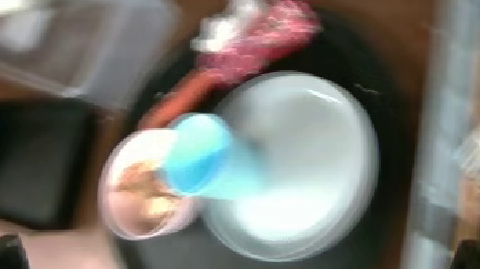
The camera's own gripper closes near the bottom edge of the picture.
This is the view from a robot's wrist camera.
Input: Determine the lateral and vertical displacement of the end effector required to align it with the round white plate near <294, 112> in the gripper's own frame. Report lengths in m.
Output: right: 0.062 m, then down: 0.138 m
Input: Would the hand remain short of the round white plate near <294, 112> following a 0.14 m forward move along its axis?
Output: yes
